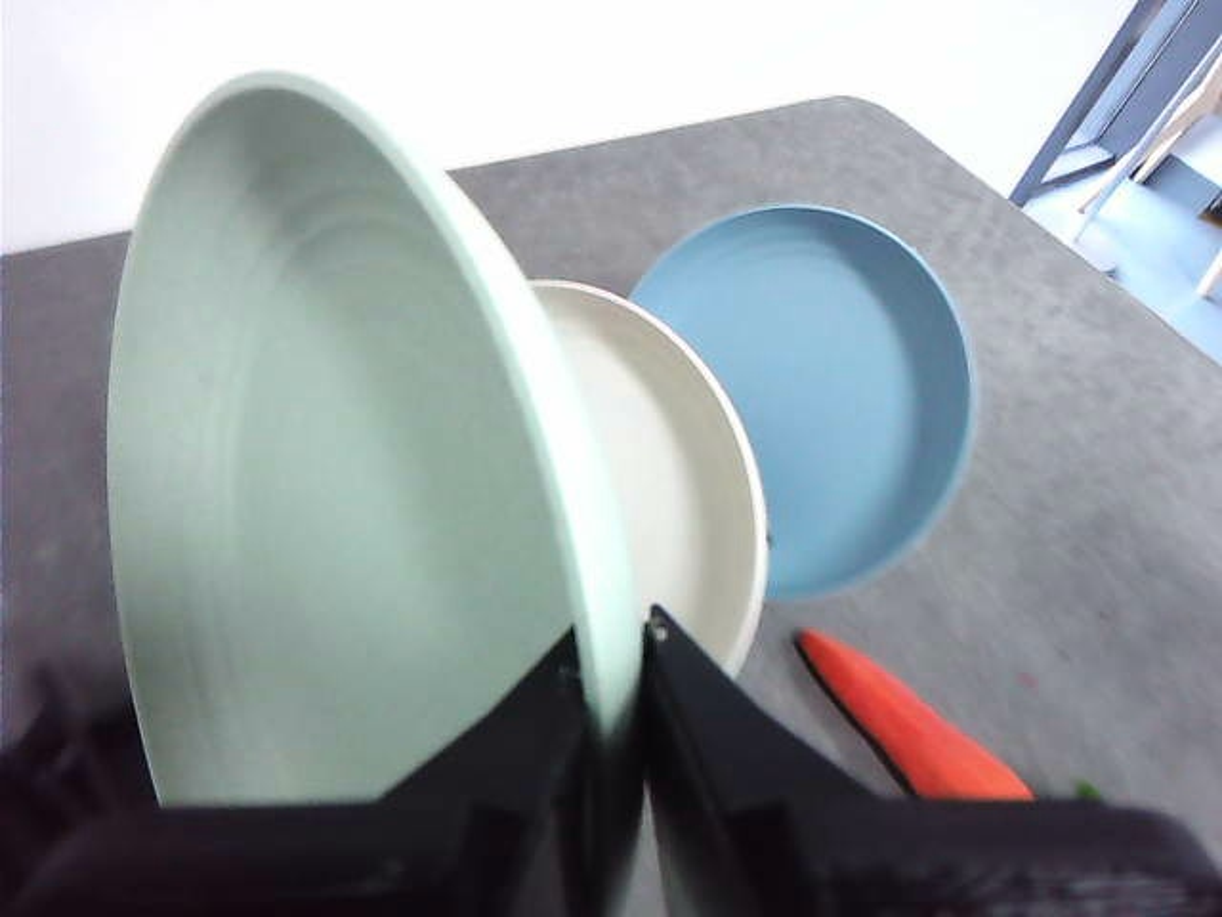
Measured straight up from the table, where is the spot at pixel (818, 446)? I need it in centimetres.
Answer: 8.6
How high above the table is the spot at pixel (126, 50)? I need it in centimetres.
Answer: 11.0
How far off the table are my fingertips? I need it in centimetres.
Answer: 27.7
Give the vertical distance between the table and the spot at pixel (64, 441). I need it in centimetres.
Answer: 0.0
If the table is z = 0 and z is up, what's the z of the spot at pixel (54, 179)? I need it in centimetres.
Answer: 3.8
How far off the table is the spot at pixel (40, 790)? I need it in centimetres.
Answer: 2.1
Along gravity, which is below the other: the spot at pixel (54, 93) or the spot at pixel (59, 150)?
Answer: spot at pixel (59, 150)
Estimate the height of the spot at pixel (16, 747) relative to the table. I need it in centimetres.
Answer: 2.0
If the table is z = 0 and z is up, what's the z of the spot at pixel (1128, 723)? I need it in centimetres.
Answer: 0.0
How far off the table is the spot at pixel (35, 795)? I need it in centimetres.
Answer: 2.2
